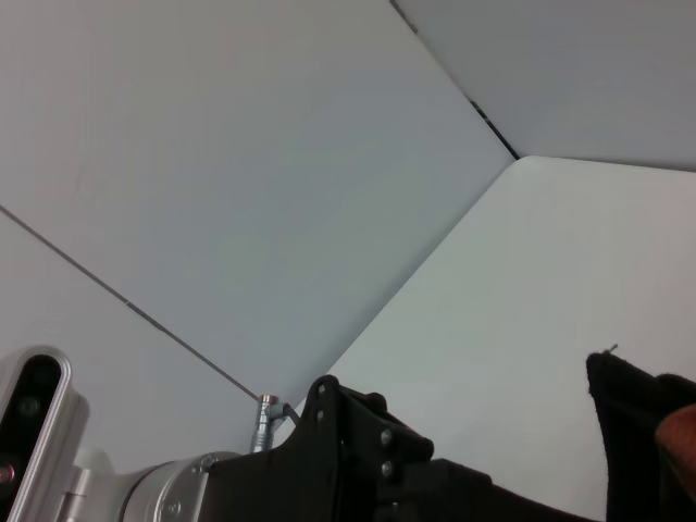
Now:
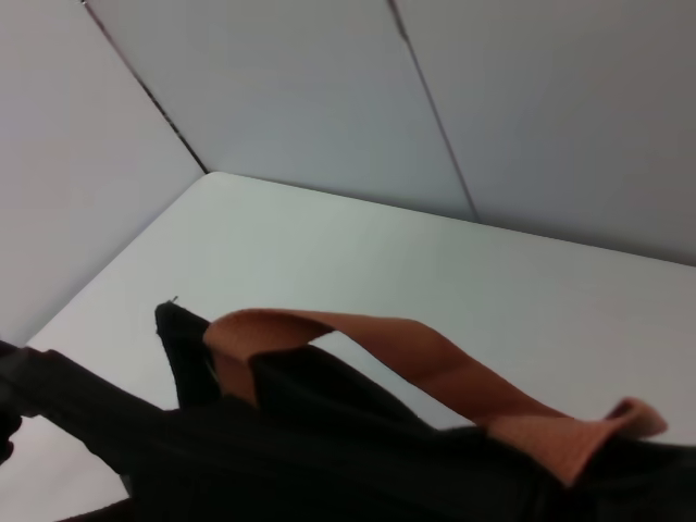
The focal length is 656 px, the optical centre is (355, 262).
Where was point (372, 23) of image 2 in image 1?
out of view
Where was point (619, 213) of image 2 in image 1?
out of view
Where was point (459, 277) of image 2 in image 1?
out of view
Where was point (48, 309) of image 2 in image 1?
[374, 305]
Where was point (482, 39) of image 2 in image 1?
out of view
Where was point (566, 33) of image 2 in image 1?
out of view
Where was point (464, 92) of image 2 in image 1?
out of view
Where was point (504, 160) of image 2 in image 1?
out of view
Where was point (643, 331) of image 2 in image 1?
out of view
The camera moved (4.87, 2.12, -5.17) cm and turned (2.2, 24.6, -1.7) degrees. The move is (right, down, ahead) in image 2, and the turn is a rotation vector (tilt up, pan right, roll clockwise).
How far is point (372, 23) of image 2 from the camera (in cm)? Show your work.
Same point in image 1: out of view, so can't triangulate
Depth ≈ 44.0 cm
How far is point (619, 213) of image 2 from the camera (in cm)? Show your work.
Same point in image 1: out of view, so can't triangulate
Depth ≈ 44.3 cm
